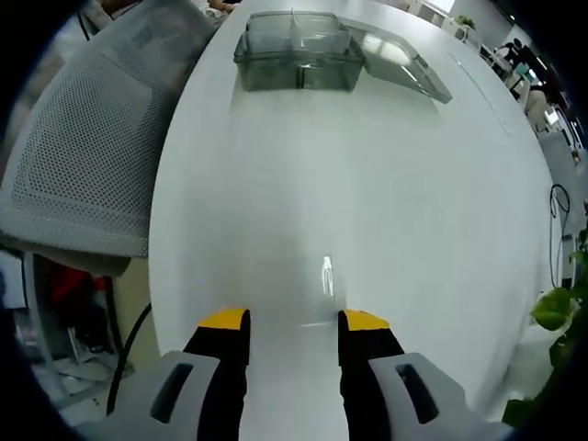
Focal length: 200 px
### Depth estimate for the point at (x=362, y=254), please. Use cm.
Roughly 12.9 cm.

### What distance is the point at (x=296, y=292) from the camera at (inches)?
The point at (x=296, y=292) sits about 4.9 in away.

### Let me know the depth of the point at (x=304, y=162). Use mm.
The point at (x=304, y=162) sits about 143 mm away.

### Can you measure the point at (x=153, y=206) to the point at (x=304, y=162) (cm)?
approx 13.2 cm

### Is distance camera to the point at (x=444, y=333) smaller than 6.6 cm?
no

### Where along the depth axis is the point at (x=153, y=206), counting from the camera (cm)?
It's about 13.5 cm away.

